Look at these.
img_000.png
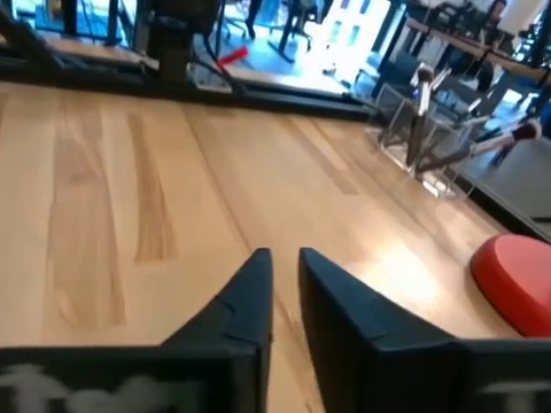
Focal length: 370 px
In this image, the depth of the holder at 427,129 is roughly 19.8 inches.
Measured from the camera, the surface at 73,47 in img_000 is 20.2 inches away.
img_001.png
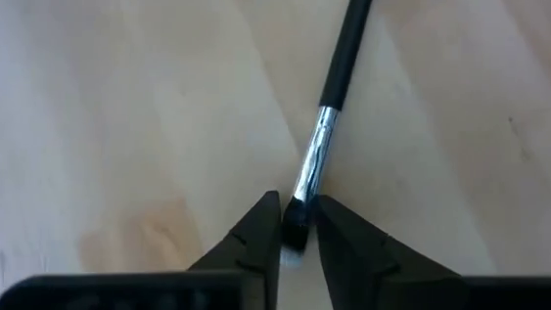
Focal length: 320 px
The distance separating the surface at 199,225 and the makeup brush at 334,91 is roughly 1.9 inches.
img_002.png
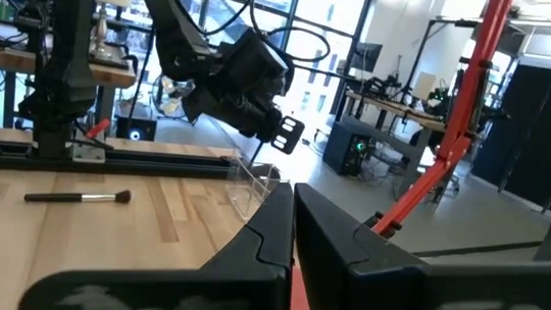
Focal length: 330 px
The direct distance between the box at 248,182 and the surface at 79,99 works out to 12.4 inches.
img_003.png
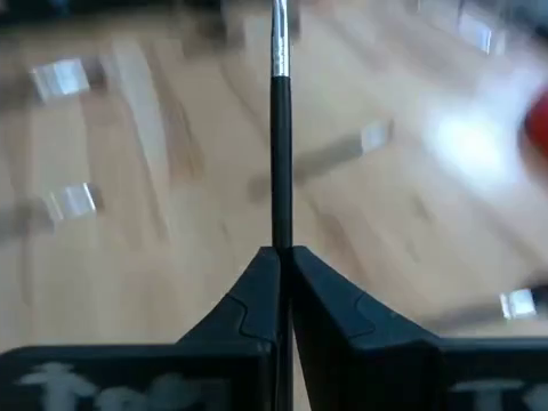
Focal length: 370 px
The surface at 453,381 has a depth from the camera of 1.4 inches.
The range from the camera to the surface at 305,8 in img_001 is 3.2 inches.
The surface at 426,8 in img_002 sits 197.5 inches from the camera.
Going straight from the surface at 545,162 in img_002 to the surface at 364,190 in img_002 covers 100.8 inches.
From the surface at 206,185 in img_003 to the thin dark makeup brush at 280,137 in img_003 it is 6.7 inches.
